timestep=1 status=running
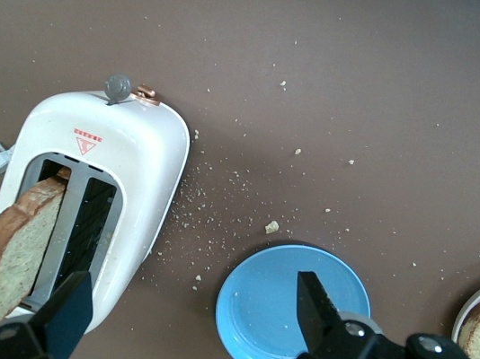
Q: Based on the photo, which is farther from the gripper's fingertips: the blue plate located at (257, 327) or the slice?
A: the blue plate
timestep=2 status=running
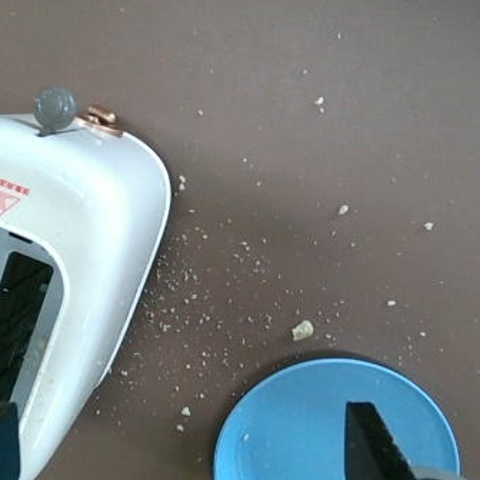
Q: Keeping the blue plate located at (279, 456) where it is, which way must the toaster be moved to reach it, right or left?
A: right
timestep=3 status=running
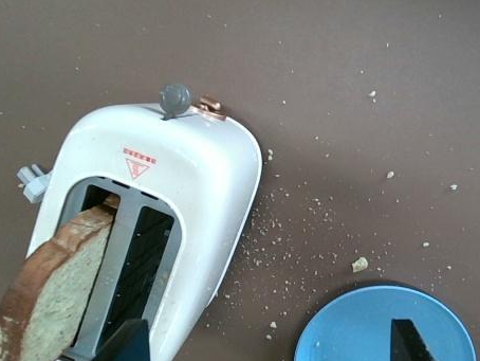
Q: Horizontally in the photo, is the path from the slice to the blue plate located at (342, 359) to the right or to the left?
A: right
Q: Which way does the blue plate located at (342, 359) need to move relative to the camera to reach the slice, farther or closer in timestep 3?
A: closer
